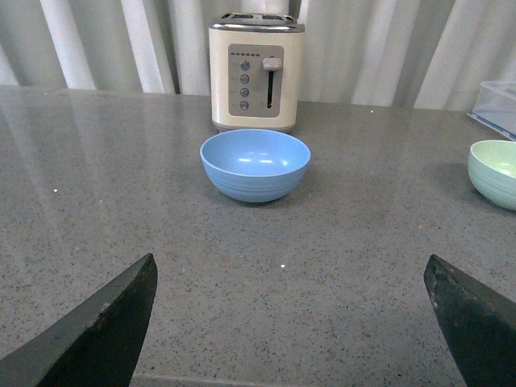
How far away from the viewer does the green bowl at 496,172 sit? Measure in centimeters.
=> ~38.0 centimeters
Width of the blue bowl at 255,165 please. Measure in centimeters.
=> ~11.7 centimeters
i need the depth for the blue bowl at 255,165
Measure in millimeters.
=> ~457 millimeters
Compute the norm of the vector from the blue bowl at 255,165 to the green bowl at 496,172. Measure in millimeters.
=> ~298 millimeters
